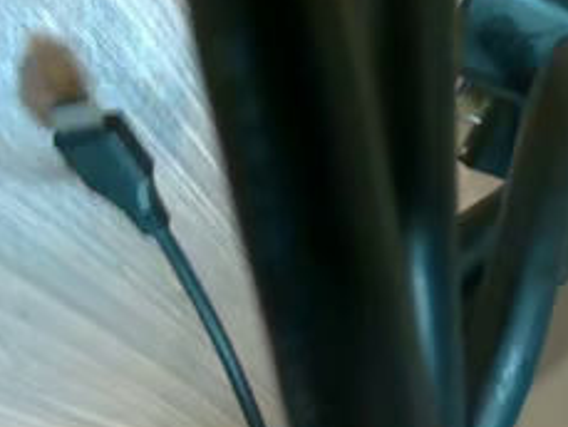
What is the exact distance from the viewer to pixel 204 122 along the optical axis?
276mm

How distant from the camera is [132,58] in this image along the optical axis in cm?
23.8

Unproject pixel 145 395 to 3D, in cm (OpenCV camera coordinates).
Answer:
(-6.3, 8.4, 38.0)

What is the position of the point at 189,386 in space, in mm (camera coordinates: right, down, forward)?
(-45, 84, 402)

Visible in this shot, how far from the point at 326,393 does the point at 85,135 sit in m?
0.199

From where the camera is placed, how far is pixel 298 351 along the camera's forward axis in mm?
58

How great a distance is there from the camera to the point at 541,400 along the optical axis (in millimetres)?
903

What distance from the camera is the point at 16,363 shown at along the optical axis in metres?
0.306

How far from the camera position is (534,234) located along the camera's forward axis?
0.277 feet

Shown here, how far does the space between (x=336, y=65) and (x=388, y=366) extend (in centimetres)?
2.2

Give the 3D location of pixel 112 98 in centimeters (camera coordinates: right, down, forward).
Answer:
(-5.0, -3.4, 24.4)

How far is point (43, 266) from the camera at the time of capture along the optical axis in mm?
277

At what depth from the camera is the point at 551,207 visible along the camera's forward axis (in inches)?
3.40

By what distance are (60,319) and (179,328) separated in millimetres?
68

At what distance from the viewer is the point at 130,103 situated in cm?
24.9
